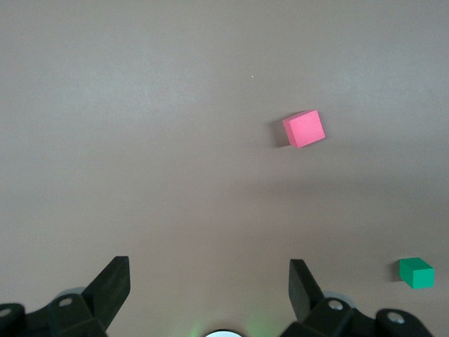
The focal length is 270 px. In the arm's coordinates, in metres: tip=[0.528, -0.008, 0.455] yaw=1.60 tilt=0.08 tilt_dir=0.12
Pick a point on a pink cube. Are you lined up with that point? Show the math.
Pink cube: at (303, 126)
Going straight down, the gripper lands at: (220, 165)
Error right in the image ≈ 0.169 m
Error up in the image ≈ 0.084 m
Image right, in the arm's axes = (cos(yaw), sin(yaw)) = (cos(1.60), sin(1.60)) = (-0.029, 1.000)
Image up, in the arm's axes = (-sin(yaw), cos(yaw)) = (-1.000, -0.029)
Move = error right × image right + error up × image up = 0.169 × (-0.029, 1.000) + 0.084 × (-1.000, -0.029) = (-0.089, 0.167) m
Target = tip + move = (0.528, -0.008) + (-0.089, 0.167) = (0.439, 0.159) m
Length of the move = √((-0.089)² + 0.167²) = 0.189 m
Lined up (within 0.02 m)? 0.189 ≥ 0.02, so no
